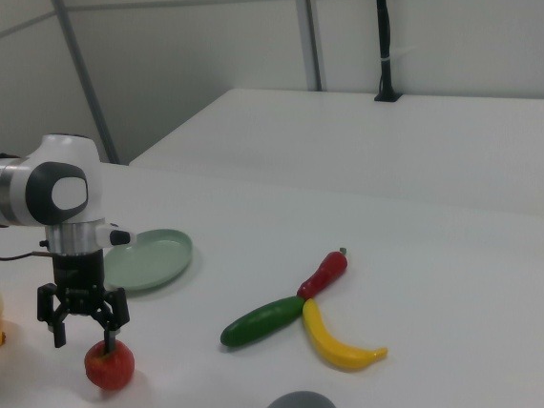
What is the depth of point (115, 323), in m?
0.917
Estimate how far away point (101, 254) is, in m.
0.928
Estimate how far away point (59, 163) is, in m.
0.822
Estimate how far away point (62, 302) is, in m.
0.927
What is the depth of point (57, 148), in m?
0.841
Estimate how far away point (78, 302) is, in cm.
91.9
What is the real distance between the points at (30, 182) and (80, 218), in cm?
11.9
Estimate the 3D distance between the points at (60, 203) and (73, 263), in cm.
12.8
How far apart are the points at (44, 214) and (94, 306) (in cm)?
20.0
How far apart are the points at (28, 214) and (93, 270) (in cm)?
15.9
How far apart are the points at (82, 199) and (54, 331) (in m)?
0.252
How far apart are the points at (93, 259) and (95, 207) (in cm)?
8.2
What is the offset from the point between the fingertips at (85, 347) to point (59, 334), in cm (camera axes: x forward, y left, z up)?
0.2, 4.3, 2.2
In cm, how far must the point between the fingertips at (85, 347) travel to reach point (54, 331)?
5.6
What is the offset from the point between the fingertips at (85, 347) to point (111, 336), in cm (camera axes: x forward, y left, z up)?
-2.3, -5.0, 2.2
